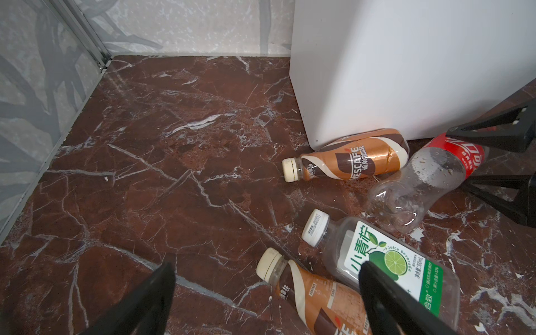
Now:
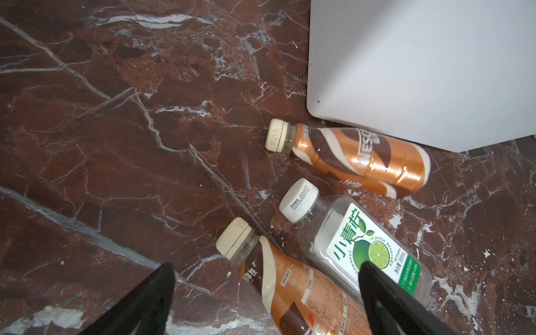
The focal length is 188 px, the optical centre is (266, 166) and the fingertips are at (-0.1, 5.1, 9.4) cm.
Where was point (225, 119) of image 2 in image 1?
[251, 176]
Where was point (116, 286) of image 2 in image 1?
[190, 313]
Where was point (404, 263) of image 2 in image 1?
[423, 267]
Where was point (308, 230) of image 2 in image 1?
[327, 251]
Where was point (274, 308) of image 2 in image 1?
[308, 316]
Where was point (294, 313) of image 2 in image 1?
[323, 317]
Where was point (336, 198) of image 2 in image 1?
[345, 219]
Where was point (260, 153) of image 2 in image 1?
[280, 196]
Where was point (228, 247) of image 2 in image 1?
[265, 271]
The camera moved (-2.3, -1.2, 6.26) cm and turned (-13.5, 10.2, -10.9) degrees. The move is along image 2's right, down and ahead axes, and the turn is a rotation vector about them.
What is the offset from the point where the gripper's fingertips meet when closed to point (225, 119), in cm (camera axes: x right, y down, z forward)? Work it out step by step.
In image 1: (251, 176)
Lens distortion: small
Corrected for the turn = (251, 176) rotated by (13.5, -10.2, 10.9) degrees = (219, 125)
Disparity in x = 219 - 225 = -6 px, too small to triangulate
Depth by eye: about 21.3 cm
Right of the camera: about -4.7 cm
Down from the camera: about -5.0 cm
Offset = (right, down, depth) - fingertips = (-4.7, -5.0, 21.3) - (-0.1, 5.1, 9.4) = (-4.6, -10.1, 11.9) cm
Between the fingers? no
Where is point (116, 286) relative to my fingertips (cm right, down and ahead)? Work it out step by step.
In image 1: (190, 313)
Lens distortion: small, but non-square pixels can throw off triangulation
Depth by eye: about 15.5 cm
Right of the camera: about -12.4 cm
Down from the camera: about 9.2 cm
Offset = (right, down, depth) - fingertips = (-12.4, 9.2, 15.5) - (-0.1, 5.1, 9.4) = (-12.3, 4.1, 6.1) cm
Between the fingers? no
